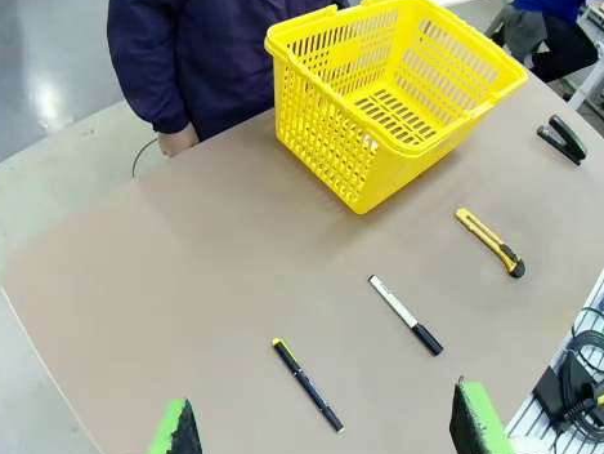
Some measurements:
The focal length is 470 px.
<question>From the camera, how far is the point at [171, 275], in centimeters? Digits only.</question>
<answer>57</answer>
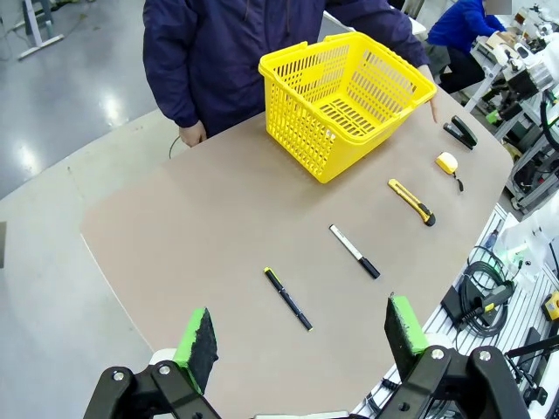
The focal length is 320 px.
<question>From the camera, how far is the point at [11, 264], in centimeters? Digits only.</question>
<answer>123</answer>
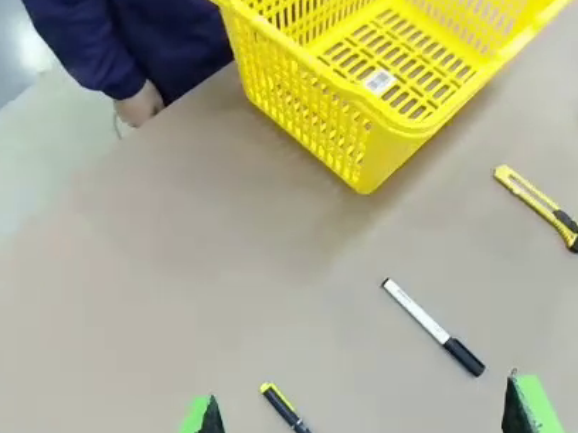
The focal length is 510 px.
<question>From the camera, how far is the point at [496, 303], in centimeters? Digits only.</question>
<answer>51</answer>
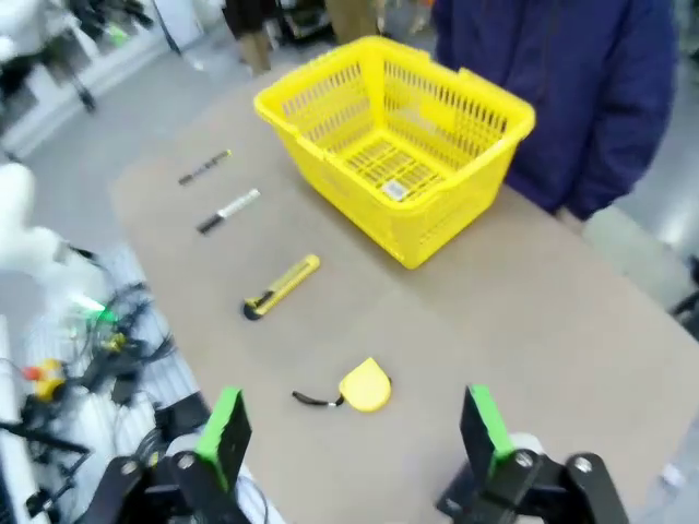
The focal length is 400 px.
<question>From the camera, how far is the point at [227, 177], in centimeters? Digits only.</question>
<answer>77</answer>
